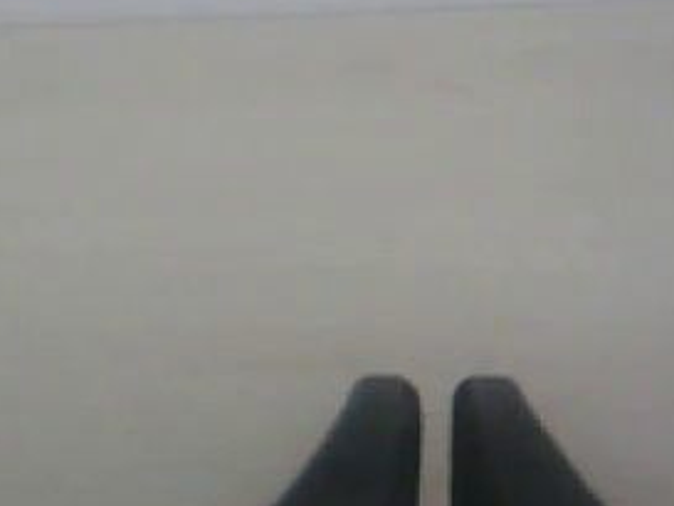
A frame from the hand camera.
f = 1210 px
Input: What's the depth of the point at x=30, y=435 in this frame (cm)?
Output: 41.9
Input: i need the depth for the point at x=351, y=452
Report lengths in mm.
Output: 102
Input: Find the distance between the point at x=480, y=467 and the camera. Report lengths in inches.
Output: 3.9
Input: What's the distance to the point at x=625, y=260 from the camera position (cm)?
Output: 45.5
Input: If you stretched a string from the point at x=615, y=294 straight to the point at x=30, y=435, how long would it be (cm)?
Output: 20.7
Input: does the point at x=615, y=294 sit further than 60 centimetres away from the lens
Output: no
